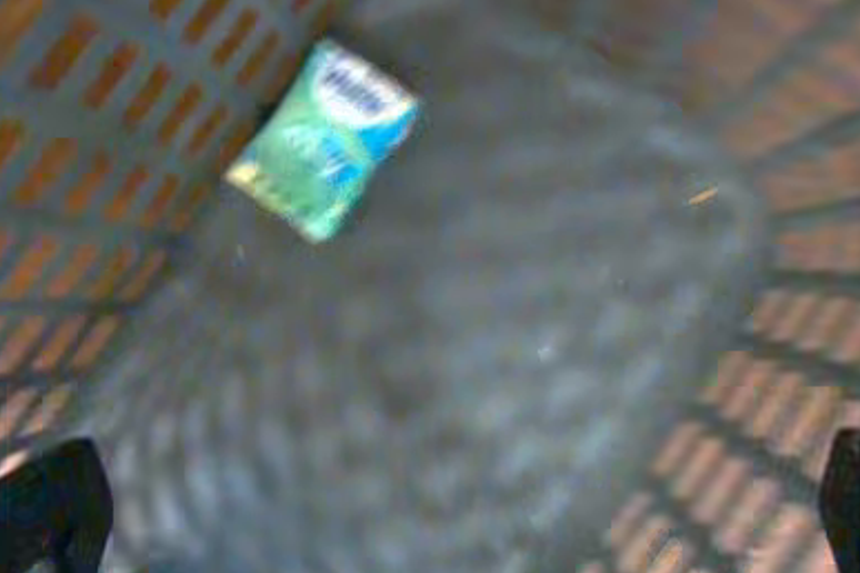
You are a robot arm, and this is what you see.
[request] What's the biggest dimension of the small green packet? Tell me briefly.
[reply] Roughly 7.8 cm.
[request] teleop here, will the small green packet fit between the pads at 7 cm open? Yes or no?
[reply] Yes.
